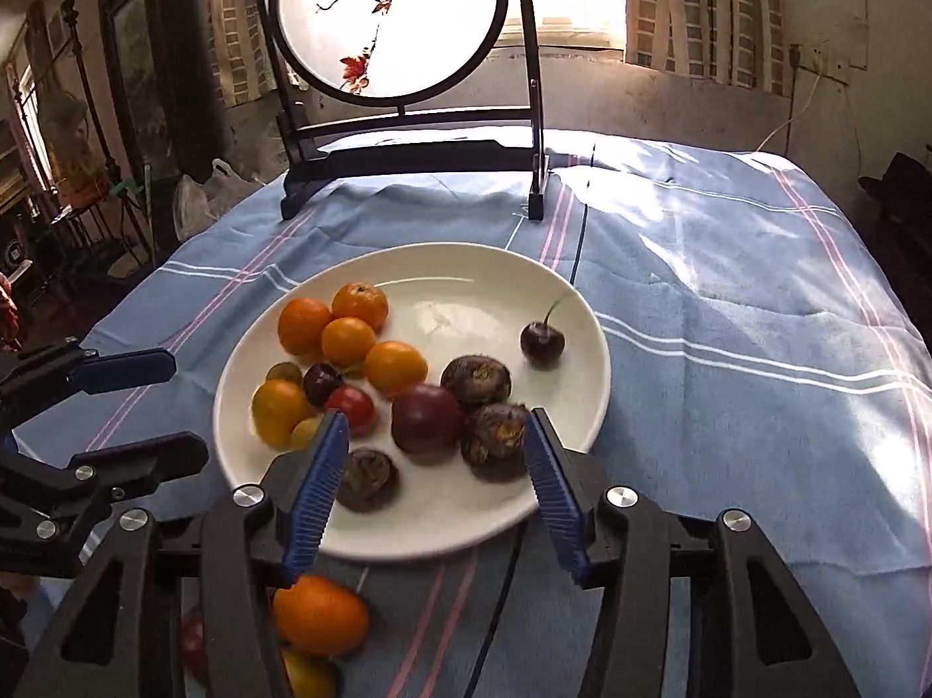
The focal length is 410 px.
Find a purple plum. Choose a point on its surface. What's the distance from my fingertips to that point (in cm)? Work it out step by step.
Where the fingertips would meet: pixel (441, 427), depth ≈ 12.9 cm
Purple plum: pixel (426, 417), depth ≈ 20.9 cm
Ahead = object depth − fingertip depth = 20.9 − 12.9 = 8.0 cm
Right of the fingertips ≈ -0.7 cm
Down from the fingertips ≈ 1.7 cm
Distance = √(ahead² + right² + down²) = √(8.0² + (-0.7)² + 1.7²) = 8.2 cm
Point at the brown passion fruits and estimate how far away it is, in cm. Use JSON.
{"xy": [476, 381], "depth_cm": 23.7}
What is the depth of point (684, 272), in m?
0.33
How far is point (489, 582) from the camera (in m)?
0.17
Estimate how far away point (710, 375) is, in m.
0.24
